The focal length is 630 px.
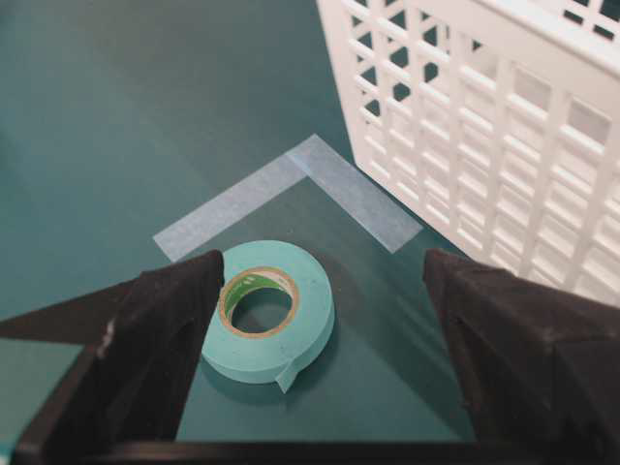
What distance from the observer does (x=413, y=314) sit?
228 mm

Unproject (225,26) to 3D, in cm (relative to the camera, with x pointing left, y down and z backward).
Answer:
(4.4, -11.7, -34.3)

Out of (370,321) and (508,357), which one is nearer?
(508,357)

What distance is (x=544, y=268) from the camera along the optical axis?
197 mm

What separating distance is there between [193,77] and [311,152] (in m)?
0.085

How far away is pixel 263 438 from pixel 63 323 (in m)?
0.127

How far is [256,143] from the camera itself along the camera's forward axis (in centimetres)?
28.9

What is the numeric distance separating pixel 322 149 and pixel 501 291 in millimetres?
176

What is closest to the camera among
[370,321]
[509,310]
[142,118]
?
[509,310]

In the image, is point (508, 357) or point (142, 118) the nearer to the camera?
point (508, 357)

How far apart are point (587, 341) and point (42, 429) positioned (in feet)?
0.244

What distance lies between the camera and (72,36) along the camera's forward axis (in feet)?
1.166

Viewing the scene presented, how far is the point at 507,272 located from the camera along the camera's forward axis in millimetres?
129

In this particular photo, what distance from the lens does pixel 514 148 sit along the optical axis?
165 mm

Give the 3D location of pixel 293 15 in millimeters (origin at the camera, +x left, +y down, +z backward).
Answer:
(7, -122, -341)

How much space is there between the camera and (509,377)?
12.0cm

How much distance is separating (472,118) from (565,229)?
4.0 cm

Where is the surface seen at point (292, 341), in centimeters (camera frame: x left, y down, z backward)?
(0.5, 3.4, -21.5)

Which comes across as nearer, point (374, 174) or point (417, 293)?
point (417, 293)

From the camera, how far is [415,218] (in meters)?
0.253

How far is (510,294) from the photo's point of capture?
112 mm

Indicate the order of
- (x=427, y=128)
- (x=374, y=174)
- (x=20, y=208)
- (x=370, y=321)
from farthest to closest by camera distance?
(x=20, y=208)
(x=374, y=174)
(x=370, y=321)
(x=427, y=128)

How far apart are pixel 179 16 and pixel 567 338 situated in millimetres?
317
